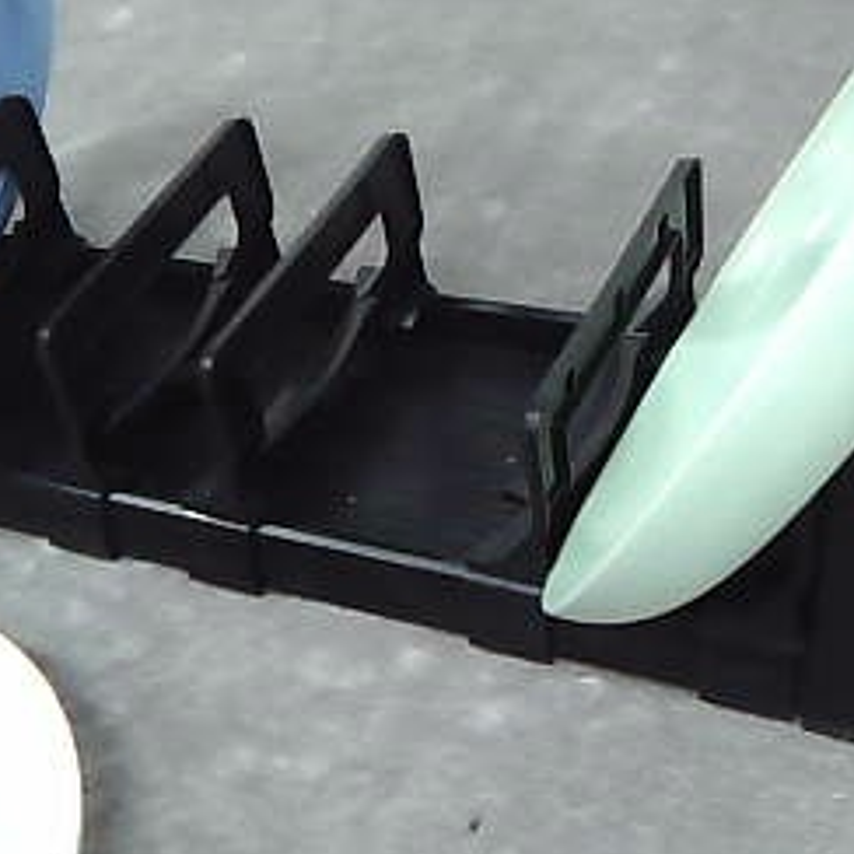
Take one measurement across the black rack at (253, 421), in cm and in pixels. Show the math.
Physical span ≈ 12.4 cm
Edge pixels: (272, 590), (379, 140)
Span in the image = √((379 − 272)² + (590 − 140)²) = 463 px
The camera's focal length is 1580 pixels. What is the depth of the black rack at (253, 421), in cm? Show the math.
Distance = focal length × physical span ÷ span in the image = 1580 × 12.4 ÷ 463 = 42.3 cm
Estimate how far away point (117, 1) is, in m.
0.683
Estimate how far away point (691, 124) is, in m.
0.542
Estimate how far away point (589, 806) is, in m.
0.367
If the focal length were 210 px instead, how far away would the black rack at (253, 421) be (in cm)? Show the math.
Distance = focal length × physical span ÷ span in the image = 210 × 12.4 ÷ 463 = 5.6 cm
